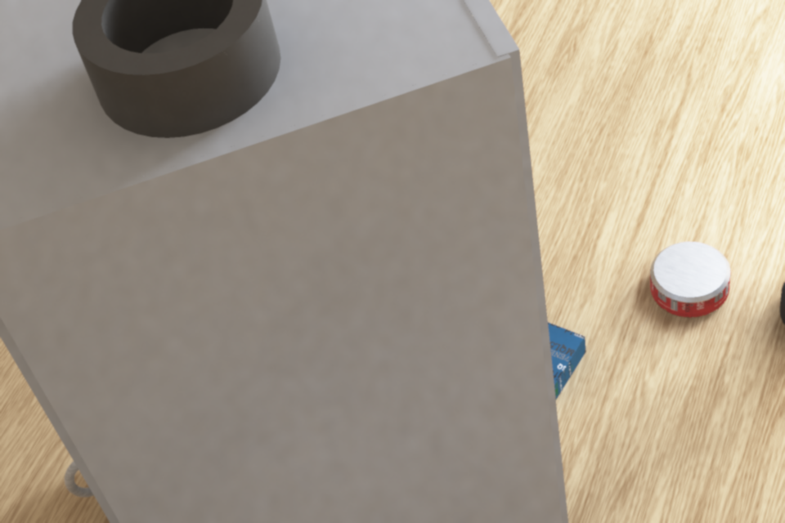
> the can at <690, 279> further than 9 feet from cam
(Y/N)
N
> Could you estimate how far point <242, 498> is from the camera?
Approx. 3.3 feet
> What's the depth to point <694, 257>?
Approx. 5.0 feet
